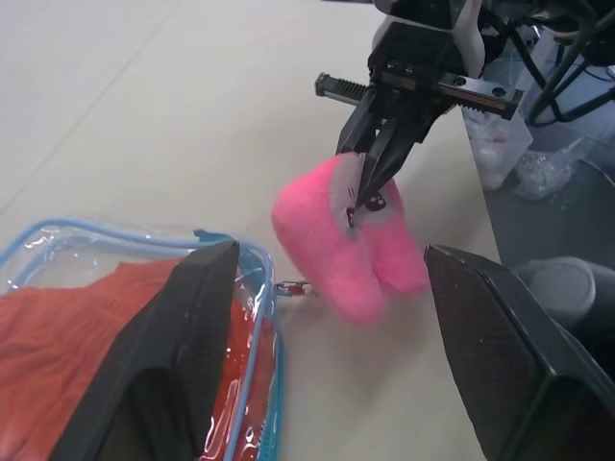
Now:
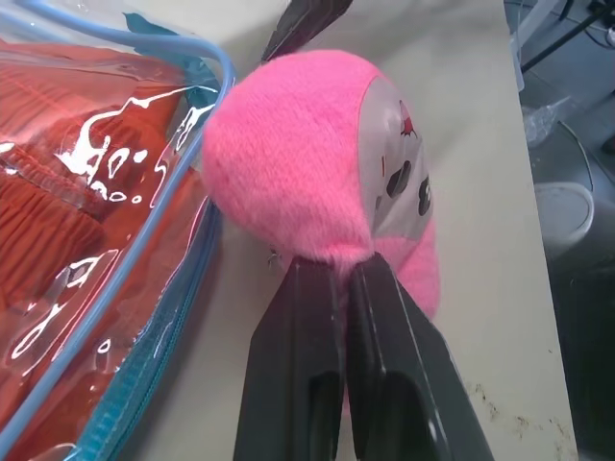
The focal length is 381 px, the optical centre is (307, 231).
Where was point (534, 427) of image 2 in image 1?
out of view
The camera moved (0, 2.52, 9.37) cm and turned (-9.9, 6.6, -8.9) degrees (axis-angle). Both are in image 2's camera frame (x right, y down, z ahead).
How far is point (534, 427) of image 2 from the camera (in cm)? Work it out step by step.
Match in image 1: out of view, so can't triangulate
Depth by eye: about 11.8 cm
